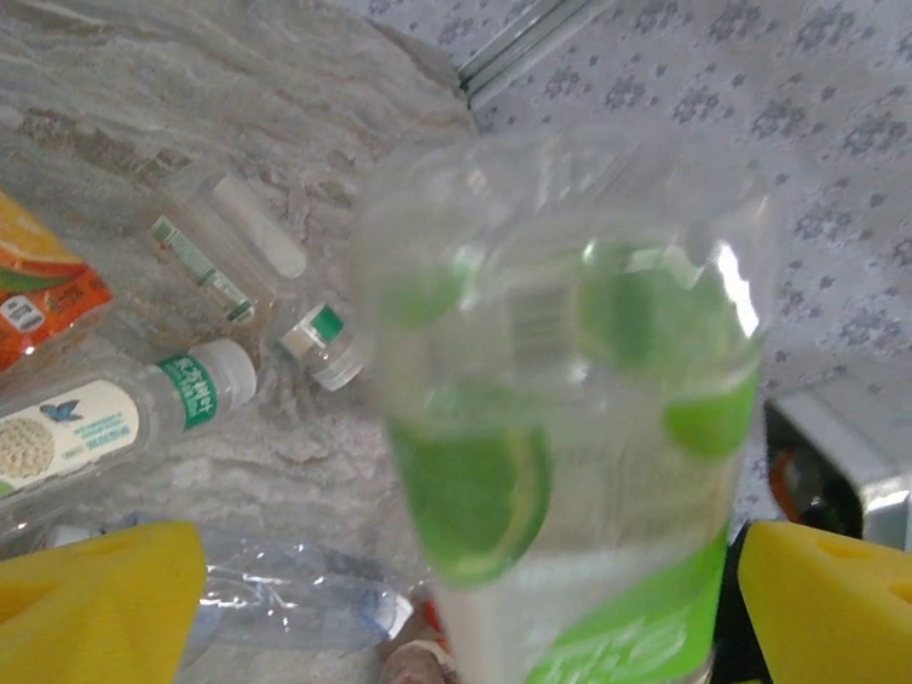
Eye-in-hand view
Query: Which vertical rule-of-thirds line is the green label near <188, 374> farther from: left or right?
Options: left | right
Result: right
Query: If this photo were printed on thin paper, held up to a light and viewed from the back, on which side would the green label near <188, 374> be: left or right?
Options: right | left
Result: right
